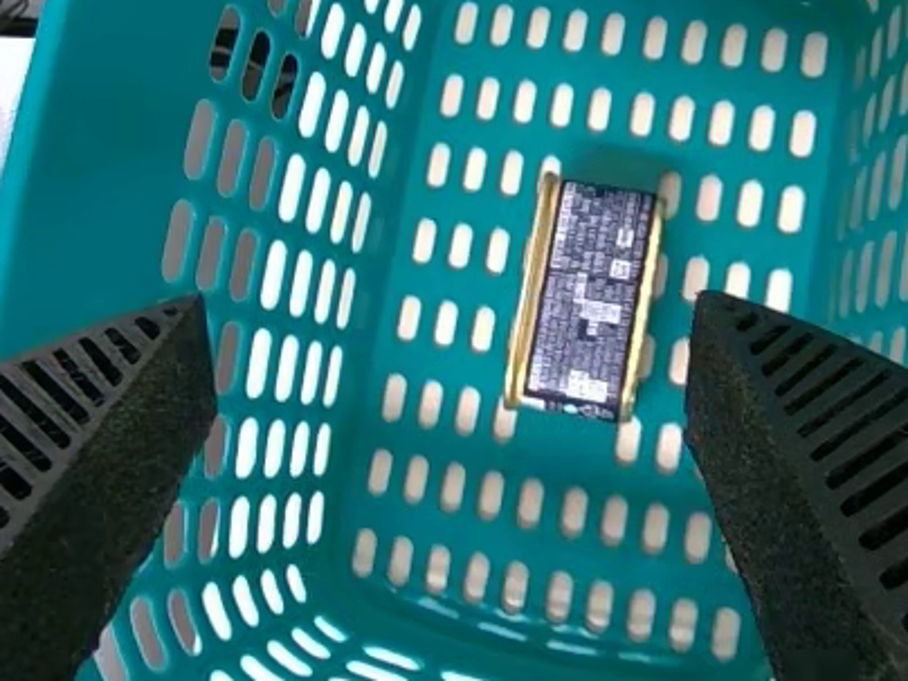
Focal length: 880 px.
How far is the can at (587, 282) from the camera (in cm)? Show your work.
Physical size ≈ 9.1 cm
Opposite edges: (566, 412), (604, 186)
Size in the image = sqrt((604 - 566)^2 + (412 - 186)^2) = 229 px
Distance = focal length * physical size / size in the image = 880 * 9.1 / 229 = 35.0 cm
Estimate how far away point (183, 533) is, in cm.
30.0
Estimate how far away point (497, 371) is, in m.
0.404
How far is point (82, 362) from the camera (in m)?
0.111
